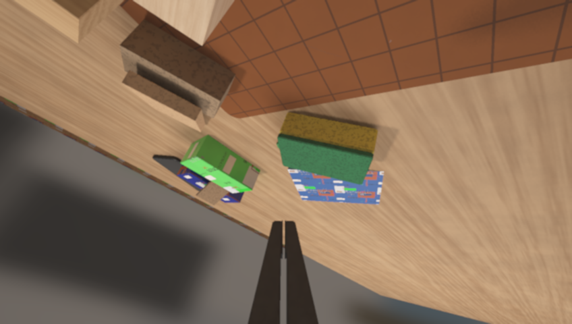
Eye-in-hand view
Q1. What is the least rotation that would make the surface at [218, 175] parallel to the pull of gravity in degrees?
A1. around 90 degrees

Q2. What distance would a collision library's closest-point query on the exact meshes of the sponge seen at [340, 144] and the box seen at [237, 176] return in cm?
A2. around 11.4 cm

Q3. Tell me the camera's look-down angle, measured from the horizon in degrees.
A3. around 27 degrees

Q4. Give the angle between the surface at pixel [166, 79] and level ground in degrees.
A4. around 0 degrees

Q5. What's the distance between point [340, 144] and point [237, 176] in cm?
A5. around 19.8 cm

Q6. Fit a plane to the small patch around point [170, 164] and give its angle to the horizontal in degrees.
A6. around 0 degrees

